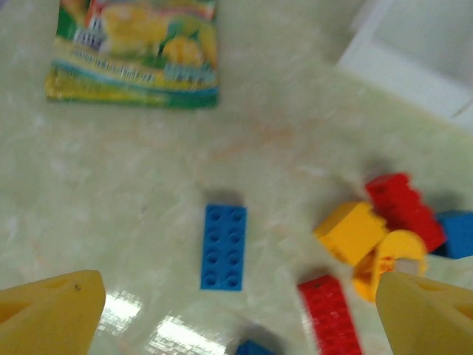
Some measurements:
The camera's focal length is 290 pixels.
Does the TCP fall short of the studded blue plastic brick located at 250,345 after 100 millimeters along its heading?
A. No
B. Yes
A
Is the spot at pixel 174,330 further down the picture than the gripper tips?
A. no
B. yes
B
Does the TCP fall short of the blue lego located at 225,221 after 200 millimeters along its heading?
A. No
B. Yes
A
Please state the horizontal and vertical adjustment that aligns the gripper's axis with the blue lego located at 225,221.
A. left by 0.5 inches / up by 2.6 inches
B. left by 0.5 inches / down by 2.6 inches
B
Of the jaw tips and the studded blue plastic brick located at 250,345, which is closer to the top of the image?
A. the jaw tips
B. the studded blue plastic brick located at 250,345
A
